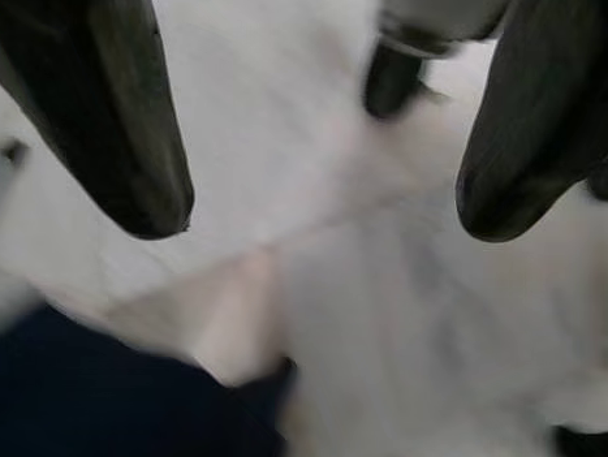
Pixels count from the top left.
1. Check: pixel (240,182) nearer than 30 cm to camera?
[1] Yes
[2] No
[2] No
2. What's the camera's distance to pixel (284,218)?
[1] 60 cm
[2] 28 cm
[1] 60 cm
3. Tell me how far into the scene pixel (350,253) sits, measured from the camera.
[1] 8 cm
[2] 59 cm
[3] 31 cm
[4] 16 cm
[2] 59 cm
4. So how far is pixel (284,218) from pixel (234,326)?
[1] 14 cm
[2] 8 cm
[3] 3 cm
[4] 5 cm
[1] 14 cm
